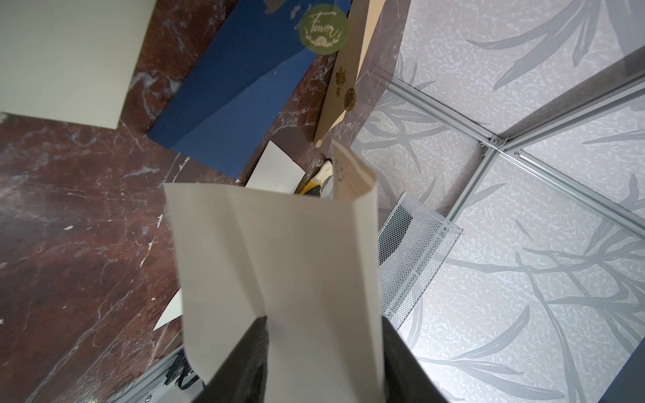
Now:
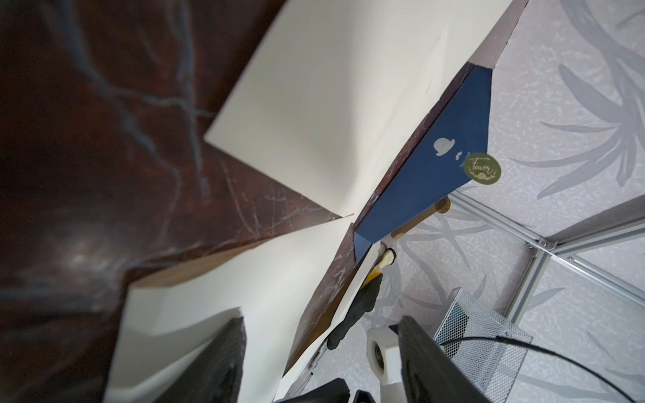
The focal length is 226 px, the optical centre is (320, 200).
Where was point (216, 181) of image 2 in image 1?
out of view
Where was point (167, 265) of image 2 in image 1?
out of view
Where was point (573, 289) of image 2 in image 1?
[513, 183]
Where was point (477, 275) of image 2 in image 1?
[427, 178]
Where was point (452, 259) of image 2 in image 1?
[405, 164]
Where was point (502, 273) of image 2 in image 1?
[451, 174]
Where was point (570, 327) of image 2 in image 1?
[502, 217]
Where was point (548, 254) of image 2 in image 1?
[497, 151]
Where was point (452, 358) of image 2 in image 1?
[394, 251]
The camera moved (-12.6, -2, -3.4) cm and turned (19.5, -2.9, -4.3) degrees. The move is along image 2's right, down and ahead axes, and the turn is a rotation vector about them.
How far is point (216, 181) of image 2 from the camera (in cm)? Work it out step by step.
In image 1: out of view, so can't triangulate
Estimated depth: about 5.2 cm
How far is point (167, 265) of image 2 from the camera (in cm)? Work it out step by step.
In image 1: out of view, so can't triangulate
Estimated depth: about 5.3 cm
